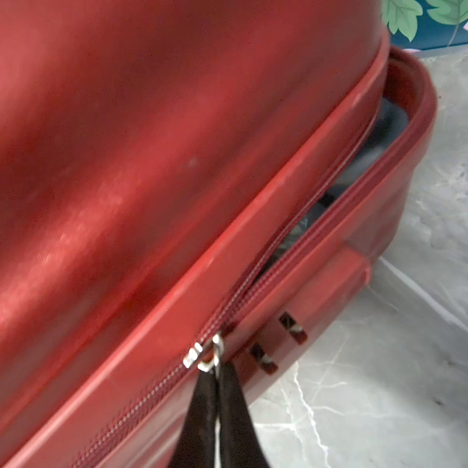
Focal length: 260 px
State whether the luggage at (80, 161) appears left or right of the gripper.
left

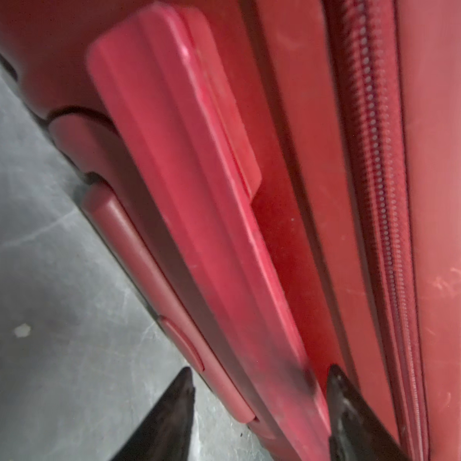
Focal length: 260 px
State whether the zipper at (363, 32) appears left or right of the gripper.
right

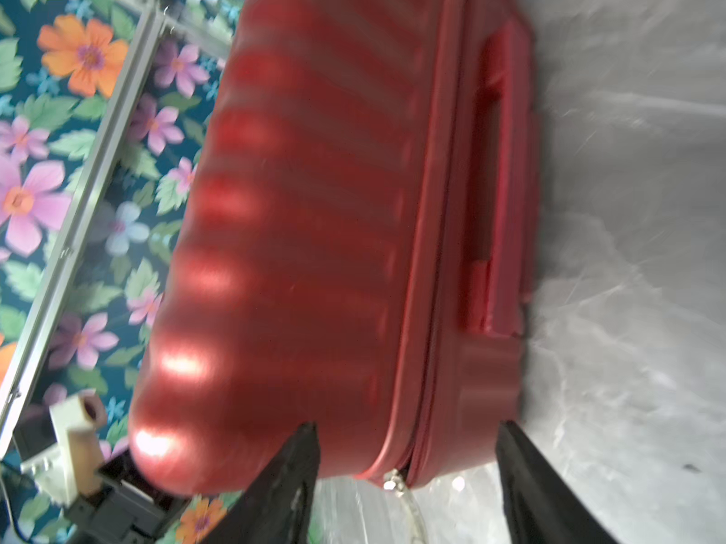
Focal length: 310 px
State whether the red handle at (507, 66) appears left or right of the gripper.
right

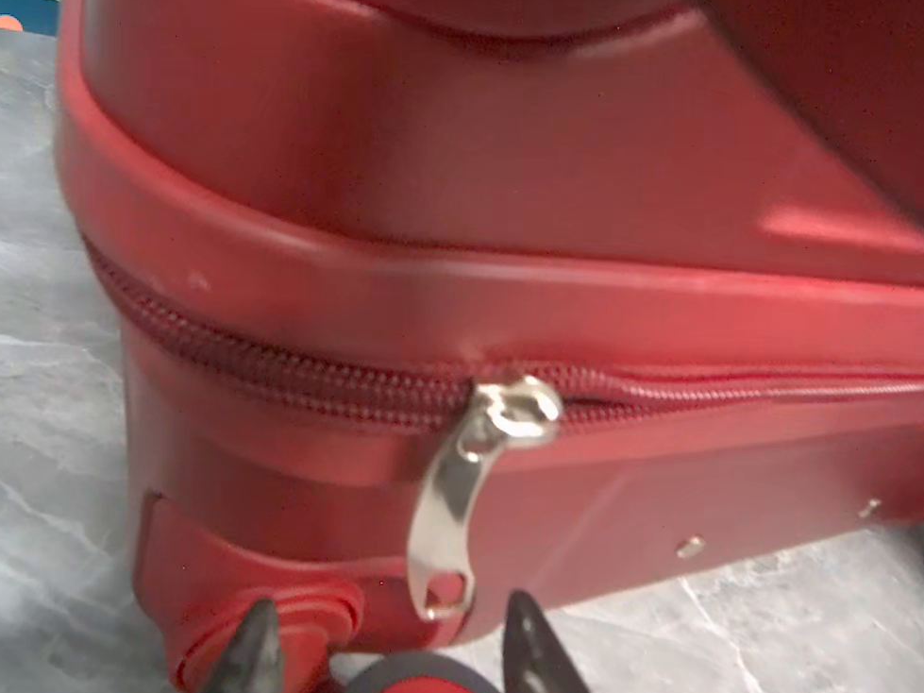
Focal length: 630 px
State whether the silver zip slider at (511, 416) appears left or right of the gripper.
right

